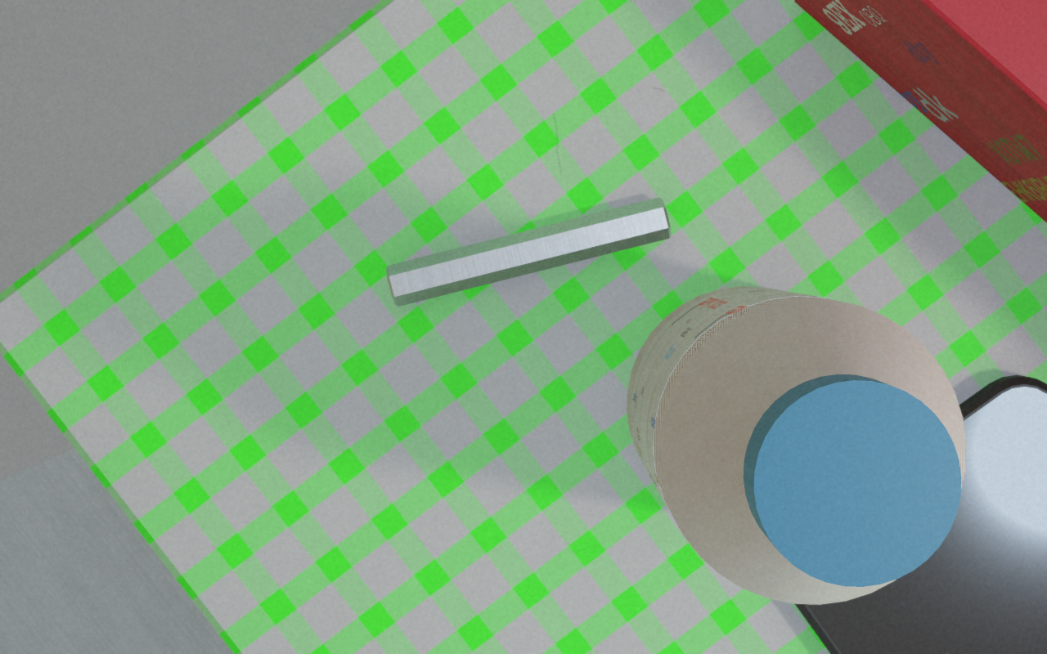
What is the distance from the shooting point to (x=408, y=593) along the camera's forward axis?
0.414 metres

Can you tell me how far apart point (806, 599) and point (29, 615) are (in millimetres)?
704

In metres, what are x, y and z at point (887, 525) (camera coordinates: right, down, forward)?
(0.052, 0.029, 0.275)

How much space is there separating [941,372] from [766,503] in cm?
5.6

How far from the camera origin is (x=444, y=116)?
410 mm

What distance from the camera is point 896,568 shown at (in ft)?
0.903

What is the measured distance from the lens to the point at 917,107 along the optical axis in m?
0.407

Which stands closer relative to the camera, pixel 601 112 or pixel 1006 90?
pixel 1006 90

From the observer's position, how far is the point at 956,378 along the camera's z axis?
41.2 centimetres

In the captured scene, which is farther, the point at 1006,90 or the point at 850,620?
the point at 850,620

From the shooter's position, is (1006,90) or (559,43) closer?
(1006,90)

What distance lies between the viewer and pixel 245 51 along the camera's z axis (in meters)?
1.242

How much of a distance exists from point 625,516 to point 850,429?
14.4 centimetres

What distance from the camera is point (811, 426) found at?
0.274 m

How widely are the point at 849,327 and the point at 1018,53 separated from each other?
0.063 meters

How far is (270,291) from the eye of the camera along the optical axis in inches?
16.19

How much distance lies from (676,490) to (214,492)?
0.137 metres

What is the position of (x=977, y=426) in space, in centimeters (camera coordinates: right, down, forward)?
(9.6, 2.1, 40.5)

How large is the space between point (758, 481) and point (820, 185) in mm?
149

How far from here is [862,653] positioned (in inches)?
16.01

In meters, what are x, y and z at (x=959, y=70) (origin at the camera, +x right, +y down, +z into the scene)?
(0.081, -0.048, 0.354)
